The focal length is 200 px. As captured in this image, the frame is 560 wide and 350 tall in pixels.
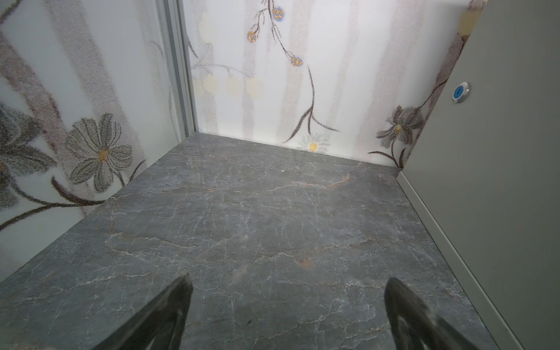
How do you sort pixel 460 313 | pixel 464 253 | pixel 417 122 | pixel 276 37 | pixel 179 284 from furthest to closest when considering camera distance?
pixel 417 122 > pixel 276 37 > pixel 464 253 > pixel 460 313 > pixel 179 284

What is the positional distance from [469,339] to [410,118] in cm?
38.2

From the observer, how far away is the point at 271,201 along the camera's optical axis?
308 millimetres

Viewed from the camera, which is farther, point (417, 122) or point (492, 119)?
point (417, 122)

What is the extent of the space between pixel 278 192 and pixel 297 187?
1.40 inches

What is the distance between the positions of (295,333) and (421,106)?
46.9 cm

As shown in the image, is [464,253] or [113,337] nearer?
[113,337]

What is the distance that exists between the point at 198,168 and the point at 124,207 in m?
0.118

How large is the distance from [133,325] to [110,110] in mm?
359

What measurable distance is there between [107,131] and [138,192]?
0.354 ft

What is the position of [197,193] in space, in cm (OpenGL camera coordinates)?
(-13.7, -3.0, -30.2)

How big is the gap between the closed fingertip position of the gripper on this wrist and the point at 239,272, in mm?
138

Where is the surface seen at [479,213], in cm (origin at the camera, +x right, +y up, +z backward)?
(22.6, -4.4, -22.8)

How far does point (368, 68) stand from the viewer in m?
0.405

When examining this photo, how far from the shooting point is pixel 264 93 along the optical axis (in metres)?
0.449

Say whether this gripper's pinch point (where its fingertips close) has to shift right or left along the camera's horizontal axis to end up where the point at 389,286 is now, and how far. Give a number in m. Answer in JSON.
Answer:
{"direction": "right", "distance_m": 0.048}

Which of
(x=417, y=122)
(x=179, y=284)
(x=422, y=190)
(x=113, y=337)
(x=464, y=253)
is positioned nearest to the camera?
(x=113, y=337)

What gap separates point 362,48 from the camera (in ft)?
1.275

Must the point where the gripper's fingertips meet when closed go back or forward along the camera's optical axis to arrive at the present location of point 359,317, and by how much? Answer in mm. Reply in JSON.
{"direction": "forward", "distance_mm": 99}

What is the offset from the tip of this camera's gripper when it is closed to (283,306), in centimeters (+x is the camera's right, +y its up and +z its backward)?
(-0.2, -7.2, -9.7)

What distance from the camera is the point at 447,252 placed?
0.851 feet

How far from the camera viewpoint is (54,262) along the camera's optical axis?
7.84 inches

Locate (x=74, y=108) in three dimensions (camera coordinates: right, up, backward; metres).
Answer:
(-0.281, 0.079, -0.258)

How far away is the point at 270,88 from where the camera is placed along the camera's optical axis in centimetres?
44.3

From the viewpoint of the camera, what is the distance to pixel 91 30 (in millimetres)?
264

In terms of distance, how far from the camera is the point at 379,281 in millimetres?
225

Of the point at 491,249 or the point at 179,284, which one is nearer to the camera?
the point at 179,284
